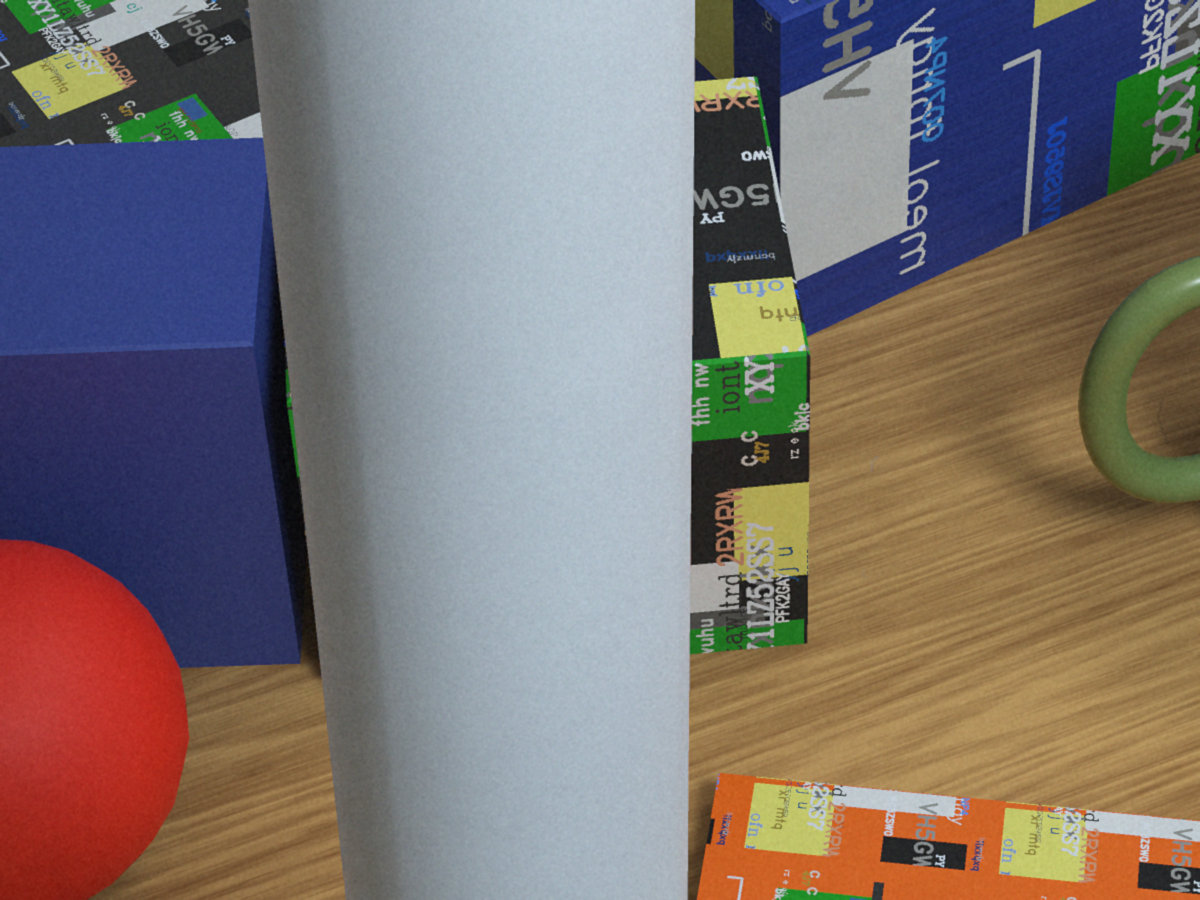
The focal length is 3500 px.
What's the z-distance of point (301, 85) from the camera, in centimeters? 33.0 centimeters.
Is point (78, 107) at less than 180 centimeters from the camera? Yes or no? Yes.
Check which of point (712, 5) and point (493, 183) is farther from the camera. Point (712, 5).
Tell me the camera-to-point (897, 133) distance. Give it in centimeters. 78.9 centimeters.
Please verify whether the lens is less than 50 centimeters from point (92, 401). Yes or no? No.
